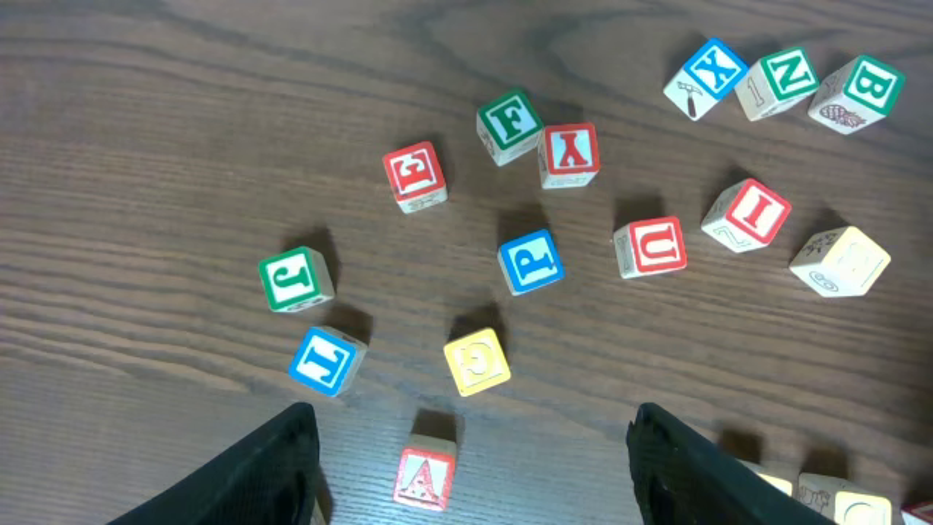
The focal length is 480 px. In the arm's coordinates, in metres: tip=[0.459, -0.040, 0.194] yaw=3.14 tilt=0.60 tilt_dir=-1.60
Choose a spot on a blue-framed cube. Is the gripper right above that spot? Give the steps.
Blue-framed cube: pixel (529, 257)
Where the gripper would land: (461, 368)
Error right in the image ~ 0.038 m
Error up in the image ~ 0.062 m
Image right, in the arm's axes = (cos(yaw), sin(yaw)) = (cos(3.14), sin(3.14)) = (-1.000, 0.002)
Image up, in the arm's axes = (-sin(yaw), cos(yaw)) = (-0.002, -1.000)
Move = error right * image right + error up * image up = 0.038 * (-1.000, 0.002) + 0.062 * (-0.002, -1.000) = (-0.038, -0.062) m
Goal = tip + move = (0.459, -0.040) + (-0.038, -0.062) = (0.421, -0.102) m
Length of the move = sqrt((-0.038)**2 + (-0.062)**2) = 0.073 m
Lined up (within 0.02 m)? 0.073 >= 0.02, so no
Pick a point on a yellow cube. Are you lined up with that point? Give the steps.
Yellow cube: pixel (474, 355)
Where the gripper would land: (461, 368)
Error right in the image ~ 0.007 m
Error up in the image ~ 0.008 m
Image right, in the arm's axes = (cos(yaw), sin(yaw)) = (cos(3.14), sin(3.14)) = (-1.000, 0.002)
Image up, in the arm's axes = (-sin(yaw), cos(yaw)) = (-0.002, -1.000)
Move = error right * image right + error up * image up = 0.007 * (-1.000, 0.002) + 0.008 * (-0.002, -1.000) = (-0.007, -0.008) m
Goal = tip + move = (0.459, -0.040) + (-0.007, -0.008) = (0.452, -0.048) m
Length of the move = sqrt((-0.007)**2 + (-0.008)**2) = 0.011 m
Lined up (within 0.02 m)? 0.011 < 0.02, so yes
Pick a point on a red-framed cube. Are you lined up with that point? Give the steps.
Red-framed cube: pixel (413, 166)
Where the gripper would land: (461, 368)
Error right in the image ~ -0.029 m
Error up in the image ~ 0.115 m
Image right, in the arm's axes = (cos(yaw), sin(yaw)) = (cos(3.14), sin(3.14)) = (-1.000, 0.002)
Image up, in the arm's axes = (-sin(yaw), cos(yaw)) = (-0.002, -1.000)
Move = error right * image right + error up * image up = -0.029 * (-1.000, 0.002) + 0.115 * (-0.002, -1.000) = (0.029, -0.115) m
Goal = tip + move = (0.459, -0.040) + (0.029, -0.115) = (0.488, -0.155) m
Length of the move = sqrt(0.029**2 + (-0.115)**2) = 0.119 m
Lined up (within 0.02 m)? 0.119 >= 0.02, so no
